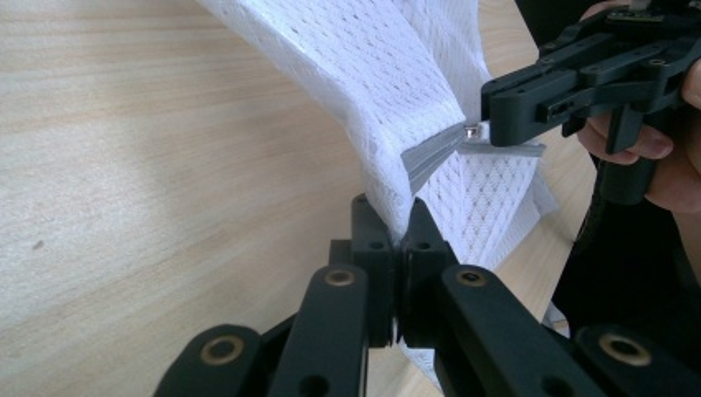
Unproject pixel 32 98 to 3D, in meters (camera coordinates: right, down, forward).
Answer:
(-0.086, -0.027, 0.096)

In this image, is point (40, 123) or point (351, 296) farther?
point (40, 123)

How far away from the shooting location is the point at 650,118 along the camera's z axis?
194mm

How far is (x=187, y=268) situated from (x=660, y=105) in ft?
0.67

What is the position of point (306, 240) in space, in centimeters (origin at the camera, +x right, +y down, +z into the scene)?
(-1.8, 1.7, 14.3)

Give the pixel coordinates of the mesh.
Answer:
(389, 75)

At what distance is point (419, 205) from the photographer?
0.355 feet

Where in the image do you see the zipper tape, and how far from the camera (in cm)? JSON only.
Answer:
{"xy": [430, 151], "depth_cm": 13.9}

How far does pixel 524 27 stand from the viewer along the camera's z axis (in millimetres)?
481

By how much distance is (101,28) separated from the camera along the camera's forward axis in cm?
11.3

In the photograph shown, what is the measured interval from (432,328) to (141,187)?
0.09 meters

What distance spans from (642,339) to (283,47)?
9.8 centimetres

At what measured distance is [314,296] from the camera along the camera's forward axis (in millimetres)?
66

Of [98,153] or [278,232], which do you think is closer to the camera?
[98,153]

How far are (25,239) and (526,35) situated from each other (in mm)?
545

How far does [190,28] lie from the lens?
13.5 cm

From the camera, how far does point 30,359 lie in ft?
0.27

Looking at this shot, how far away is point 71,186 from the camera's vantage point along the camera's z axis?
9.7 centimetres

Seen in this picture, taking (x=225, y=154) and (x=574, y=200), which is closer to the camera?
(x=225, y=154)
